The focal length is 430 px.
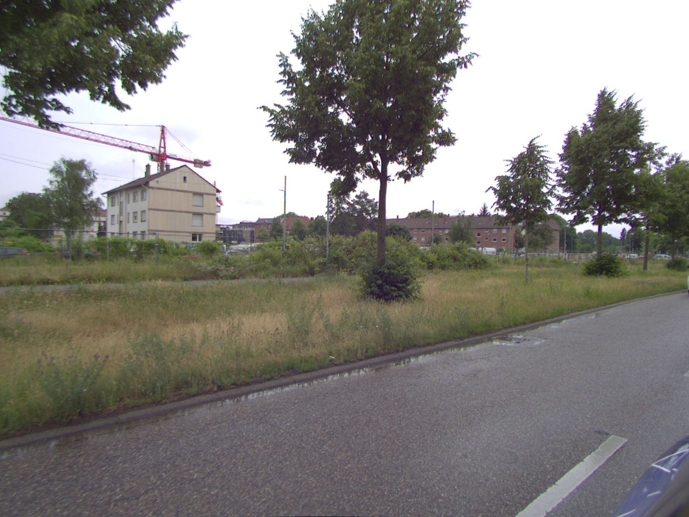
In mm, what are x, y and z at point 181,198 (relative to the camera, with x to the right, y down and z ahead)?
(-22843, -8087, 58453)

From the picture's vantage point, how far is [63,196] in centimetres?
4956

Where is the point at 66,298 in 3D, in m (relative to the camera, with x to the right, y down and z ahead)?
(-6.91, 0.96, 10.26)

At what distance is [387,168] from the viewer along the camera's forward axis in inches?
514

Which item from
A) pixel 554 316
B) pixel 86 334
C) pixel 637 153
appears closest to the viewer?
pixel 86 334

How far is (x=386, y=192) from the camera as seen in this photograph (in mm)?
13164

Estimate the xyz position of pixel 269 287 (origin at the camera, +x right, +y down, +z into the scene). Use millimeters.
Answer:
(-2417, 898, 13551)

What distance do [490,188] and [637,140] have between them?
1105 cm

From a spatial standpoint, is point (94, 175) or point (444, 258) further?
point (94, 175)

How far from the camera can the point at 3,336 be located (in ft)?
20.9

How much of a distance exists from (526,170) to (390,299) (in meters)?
11.4

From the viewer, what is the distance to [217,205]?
6278cm

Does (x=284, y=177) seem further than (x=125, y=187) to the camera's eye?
No

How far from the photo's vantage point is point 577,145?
25.6m

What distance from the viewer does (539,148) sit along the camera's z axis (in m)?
19.4

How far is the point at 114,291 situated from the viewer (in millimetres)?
11175

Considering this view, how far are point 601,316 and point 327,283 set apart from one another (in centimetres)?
817

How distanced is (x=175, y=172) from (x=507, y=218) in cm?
4922

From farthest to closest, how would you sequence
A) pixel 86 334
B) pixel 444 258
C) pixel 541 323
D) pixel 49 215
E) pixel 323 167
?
pixel 49 215 > pixel 444 258 > pixel 323 167 > pixel 541 323 > pixel 86 334

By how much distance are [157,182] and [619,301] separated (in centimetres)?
5494

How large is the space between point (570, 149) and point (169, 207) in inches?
1918

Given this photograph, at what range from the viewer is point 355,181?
14.0 metres

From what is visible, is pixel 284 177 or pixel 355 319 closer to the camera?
pixel 355 319
